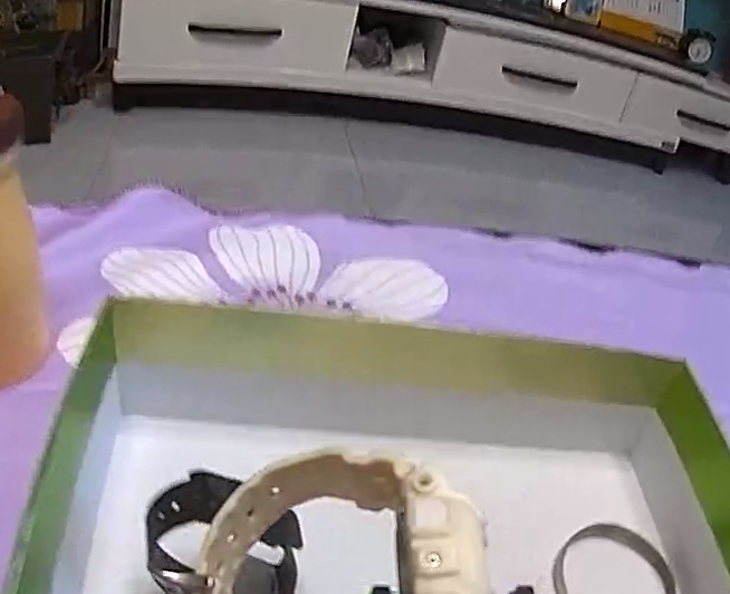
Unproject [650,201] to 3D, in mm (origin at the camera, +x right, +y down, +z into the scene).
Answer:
(836, -311, 1916)

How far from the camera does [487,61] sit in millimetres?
1810

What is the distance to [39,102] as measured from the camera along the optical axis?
4.905ft

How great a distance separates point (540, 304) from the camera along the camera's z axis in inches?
18.64

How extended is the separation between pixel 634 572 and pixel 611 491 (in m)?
0.05

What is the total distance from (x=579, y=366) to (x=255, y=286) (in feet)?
0.69

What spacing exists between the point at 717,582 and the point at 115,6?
1836 millimetres

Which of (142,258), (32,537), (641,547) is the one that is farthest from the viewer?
(142,258)

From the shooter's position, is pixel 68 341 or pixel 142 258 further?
pixel 142 258

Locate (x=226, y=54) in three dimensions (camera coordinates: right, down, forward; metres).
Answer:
(-0.368, -0.640, 1.690)

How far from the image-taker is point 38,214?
459 millimetres

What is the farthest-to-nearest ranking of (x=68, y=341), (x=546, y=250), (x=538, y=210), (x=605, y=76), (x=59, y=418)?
(x=605, y=76), (x=538, y=210), (x=546, y=250), (x=68, y=341), (x=59, y=418)

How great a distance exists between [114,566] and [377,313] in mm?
229

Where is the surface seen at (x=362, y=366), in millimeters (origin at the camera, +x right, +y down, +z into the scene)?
(-1, 31, 308)

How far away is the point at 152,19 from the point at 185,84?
0.717 feet

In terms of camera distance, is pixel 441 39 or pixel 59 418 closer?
pixel 59 418

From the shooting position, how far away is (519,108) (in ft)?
6.27

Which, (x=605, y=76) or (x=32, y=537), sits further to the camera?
(x=605, y=76)

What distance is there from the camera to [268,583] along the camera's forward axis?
0.25 m

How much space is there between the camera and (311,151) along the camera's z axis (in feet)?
5.61

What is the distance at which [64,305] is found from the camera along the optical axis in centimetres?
38.5

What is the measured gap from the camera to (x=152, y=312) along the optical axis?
0.29 m

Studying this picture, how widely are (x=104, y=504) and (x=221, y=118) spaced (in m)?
1.64
